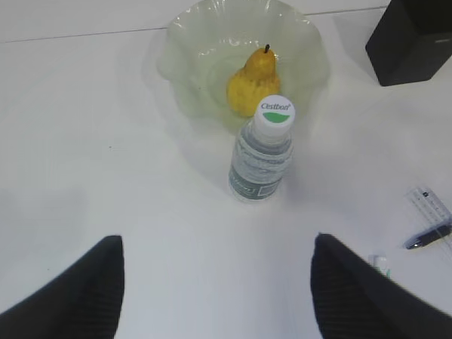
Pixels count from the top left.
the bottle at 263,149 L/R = right
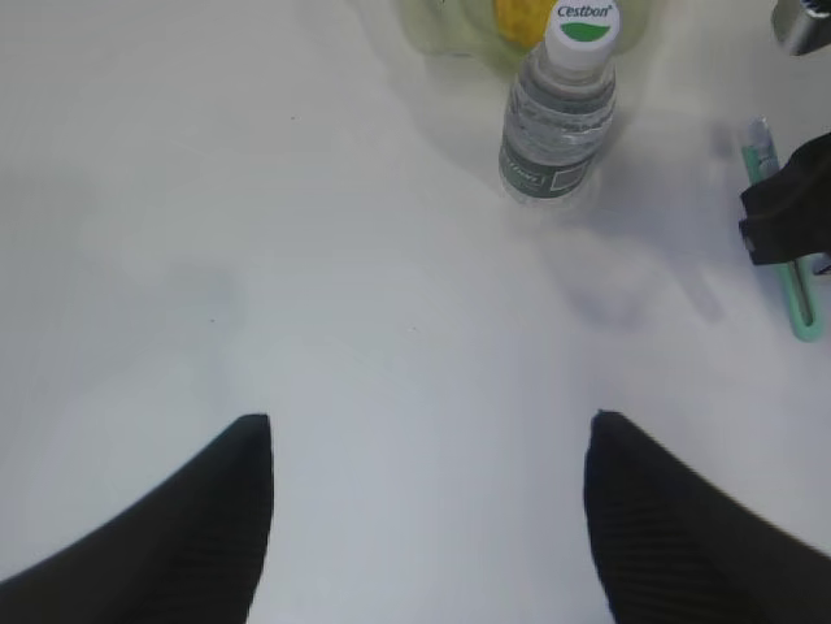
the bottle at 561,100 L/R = right
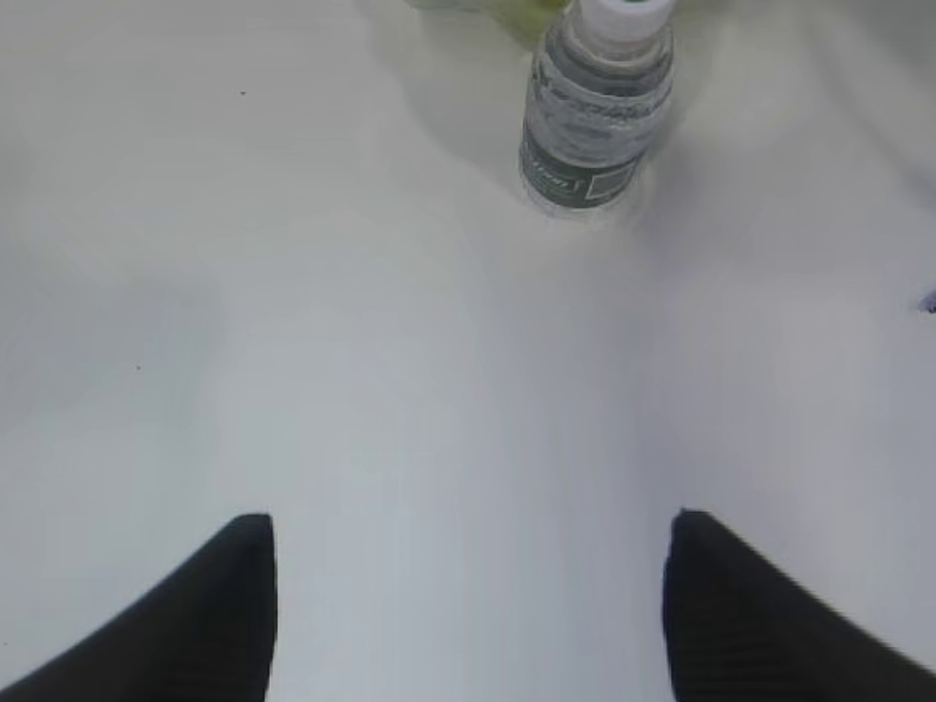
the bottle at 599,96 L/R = right
